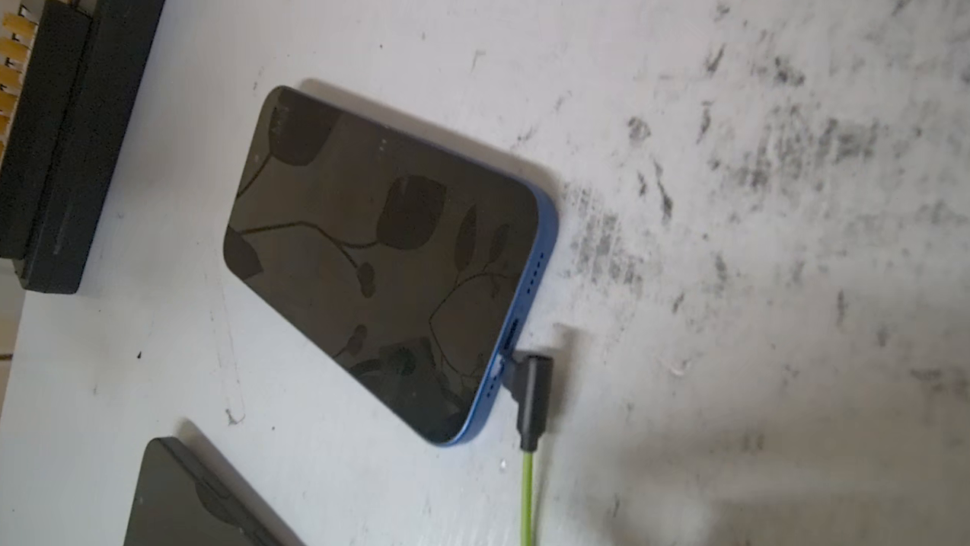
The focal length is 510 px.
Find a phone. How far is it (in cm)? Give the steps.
Pixel: (394, 244)
Opposite edges: (335, 361), (422, 140)
Span in the image = √((422 - 335)² + (361 - 140)²) = 238 px
Physical span ≈ 7.2 cm
Depth = focal length · physical span / span in the image = 510 · 7.2 / 238 = 15.4 cm
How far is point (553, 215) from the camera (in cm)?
13.4
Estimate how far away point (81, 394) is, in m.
0.30
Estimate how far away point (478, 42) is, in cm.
16.0
